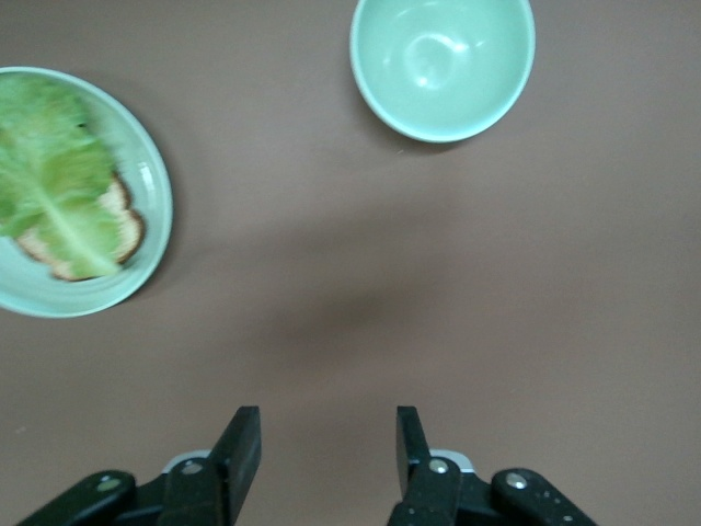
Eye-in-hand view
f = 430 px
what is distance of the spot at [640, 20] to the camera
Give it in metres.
It's about 0.363 metres away.
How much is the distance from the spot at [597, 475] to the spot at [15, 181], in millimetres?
Straight line: 617 millimetres.
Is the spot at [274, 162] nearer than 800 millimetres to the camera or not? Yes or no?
yes
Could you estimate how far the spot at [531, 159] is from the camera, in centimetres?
About 38.3 centimetres from the camera.
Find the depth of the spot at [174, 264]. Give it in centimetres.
The camera is 38.4 centimetres from the spot at [174, 264].
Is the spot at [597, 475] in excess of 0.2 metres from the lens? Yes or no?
yes
